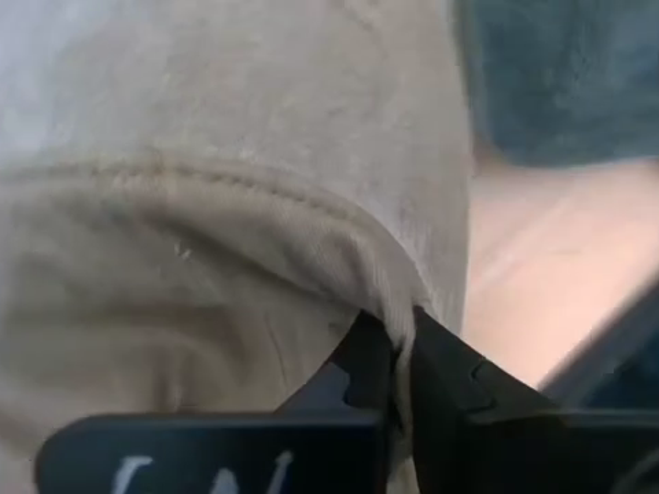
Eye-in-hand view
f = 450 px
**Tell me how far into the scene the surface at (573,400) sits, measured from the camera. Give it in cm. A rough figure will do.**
The camera is 20 centimeters from the surface at (573,400).

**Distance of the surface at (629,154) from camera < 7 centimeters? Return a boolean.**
False

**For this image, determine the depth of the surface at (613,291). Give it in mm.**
The camera is 199 millimeters from the surface at (613,291).

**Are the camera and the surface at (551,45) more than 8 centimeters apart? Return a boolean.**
True

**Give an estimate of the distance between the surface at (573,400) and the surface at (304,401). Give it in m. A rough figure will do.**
It comes to 0.19 meters.

